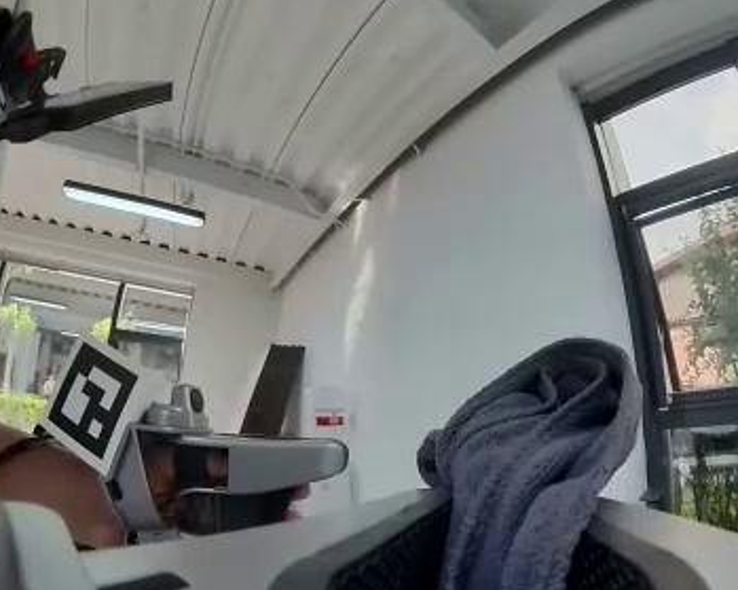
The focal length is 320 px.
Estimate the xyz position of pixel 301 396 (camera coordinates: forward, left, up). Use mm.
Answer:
(2842, 620, -865)

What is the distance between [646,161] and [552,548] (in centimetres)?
159.9

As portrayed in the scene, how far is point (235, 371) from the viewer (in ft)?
12.286

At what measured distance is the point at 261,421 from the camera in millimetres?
2408

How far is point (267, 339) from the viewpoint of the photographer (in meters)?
4.009

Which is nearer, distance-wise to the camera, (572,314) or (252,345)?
(572,314)

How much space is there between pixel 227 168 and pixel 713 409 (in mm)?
3211

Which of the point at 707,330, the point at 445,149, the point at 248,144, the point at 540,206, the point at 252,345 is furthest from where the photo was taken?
the point at 252,345

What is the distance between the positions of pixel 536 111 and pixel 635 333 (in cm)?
104.9

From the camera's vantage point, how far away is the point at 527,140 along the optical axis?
47.39 inches

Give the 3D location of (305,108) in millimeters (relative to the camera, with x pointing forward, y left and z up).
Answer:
(1967, 444, 1133)

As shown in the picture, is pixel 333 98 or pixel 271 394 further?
pixel 271 394

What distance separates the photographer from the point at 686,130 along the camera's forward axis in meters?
0.842

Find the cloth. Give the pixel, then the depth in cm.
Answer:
(521, 495), 7.0 cm

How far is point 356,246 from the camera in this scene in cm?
247.4

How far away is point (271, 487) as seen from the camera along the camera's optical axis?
0.187m

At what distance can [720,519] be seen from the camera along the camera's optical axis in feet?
1.520

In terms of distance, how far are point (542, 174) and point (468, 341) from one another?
0.743 metres
